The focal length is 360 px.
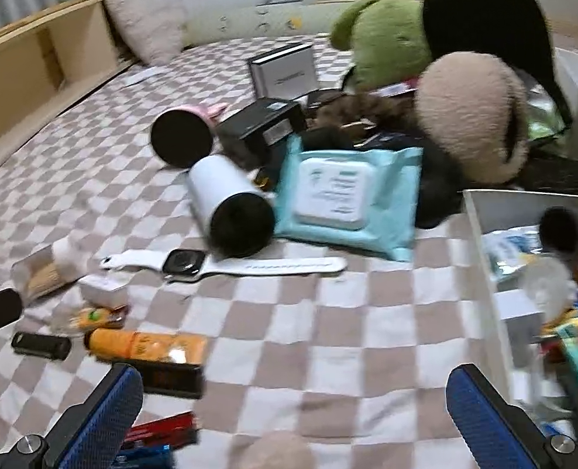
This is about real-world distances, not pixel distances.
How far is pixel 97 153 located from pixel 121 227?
267mm

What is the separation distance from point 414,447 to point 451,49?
404mm

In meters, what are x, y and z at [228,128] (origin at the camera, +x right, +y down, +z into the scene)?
(-0.084, -0.148, 0.482)

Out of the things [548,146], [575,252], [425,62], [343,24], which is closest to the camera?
[575,252]

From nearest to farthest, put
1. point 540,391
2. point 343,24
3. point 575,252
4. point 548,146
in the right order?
point 540,391 → point 575,252 → point 548,146 → point 343,24

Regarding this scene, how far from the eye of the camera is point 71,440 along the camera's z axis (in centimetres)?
6.4

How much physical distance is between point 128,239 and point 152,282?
0.09m

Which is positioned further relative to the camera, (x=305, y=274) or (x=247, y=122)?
(x=247, y=122)

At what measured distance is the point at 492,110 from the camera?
1.016ft

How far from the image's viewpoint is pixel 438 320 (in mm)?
254

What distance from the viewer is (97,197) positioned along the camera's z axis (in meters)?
0.48

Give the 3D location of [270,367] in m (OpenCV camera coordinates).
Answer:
(-0.014, 0.096, 0.249)

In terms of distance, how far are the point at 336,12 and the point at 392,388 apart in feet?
3.77

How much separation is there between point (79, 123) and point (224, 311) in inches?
26.87

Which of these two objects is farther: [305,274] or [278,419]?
[305,274]

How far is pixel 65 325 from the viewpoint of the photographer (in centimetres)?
29.4

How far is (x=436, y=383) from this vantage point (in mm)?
216

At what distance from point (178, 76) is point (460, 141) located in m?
0.77

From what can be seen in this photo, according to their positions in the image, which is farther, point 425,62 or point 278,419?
point 425,62

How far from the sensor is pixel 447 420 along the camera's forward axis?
0.633ft

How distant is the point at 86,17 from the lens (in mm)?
870

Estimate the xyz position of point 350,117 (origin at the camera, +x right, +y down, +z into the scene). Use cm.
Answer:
(7.9, -15.5, 45.1)

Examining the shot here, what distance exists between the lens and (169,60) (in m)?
1.02
